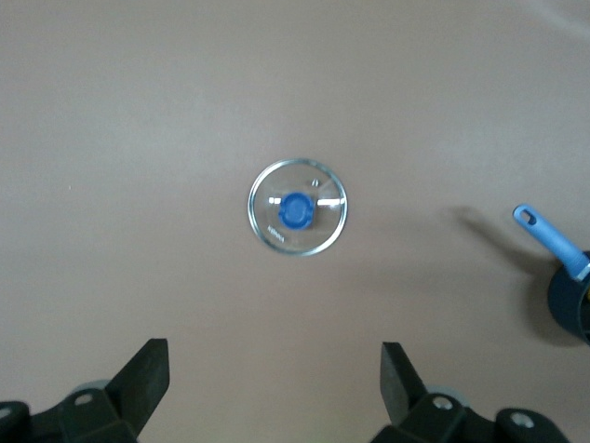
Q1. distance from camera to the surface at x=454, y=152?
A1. 24.4 in

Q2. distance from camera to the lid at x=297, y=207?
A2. 22.8 in

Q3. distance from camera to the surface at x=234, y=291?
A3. 26.0 in

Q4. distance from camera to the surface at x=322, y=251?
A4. 25.4 in

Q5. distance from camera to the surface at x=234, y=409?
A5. 27.0 in

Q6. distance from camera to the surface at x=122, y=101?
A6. 24.6 in

